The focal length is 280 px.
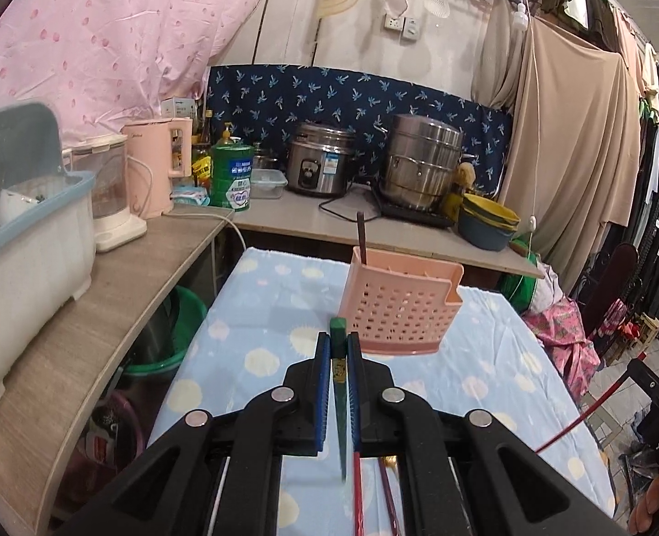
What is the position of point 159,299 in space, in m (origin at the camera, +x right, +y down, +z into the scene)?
(-0.263, 0.048, 0.378)

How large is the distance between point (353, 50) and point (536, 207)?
1167mm

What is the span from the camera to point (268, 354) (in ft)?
1.242

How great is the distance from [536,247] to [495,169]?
52.5cm

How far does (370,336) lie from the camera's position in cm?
40.9

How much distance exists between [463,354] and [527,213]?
1.071m

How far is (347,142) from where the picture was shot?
0.951 meters

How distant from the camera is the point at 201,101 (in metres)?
1.050

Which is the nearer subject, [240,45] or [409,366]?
[409,366]

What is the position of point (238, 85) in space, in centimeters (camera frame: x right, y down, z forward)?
(-41.3, -81.5, 102.3)

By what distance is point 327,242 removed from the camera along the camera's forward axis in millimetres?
773

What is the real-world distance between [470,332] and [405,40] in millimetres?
1313

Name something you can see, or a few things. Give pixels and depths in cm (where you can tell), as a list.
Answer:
- rice cooker (319, 159): 92.2 cm
- wooden counter (85, 308)
- pink perforated utensil basket (401, 305): 38.1 cm
- blue spotted tablecloth (265, 336): 40.5 cm
- gold spoon (390, 461)
- green chopstick (338, 381)

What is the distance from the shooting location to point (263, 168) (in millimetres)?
1071

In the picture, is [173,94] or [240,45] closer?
[173,94]

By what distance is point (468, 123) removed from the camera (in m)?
1.074

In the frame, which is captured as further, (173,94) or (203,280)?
(173,94)

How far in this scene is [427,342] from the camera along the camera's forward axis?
43.2 cm
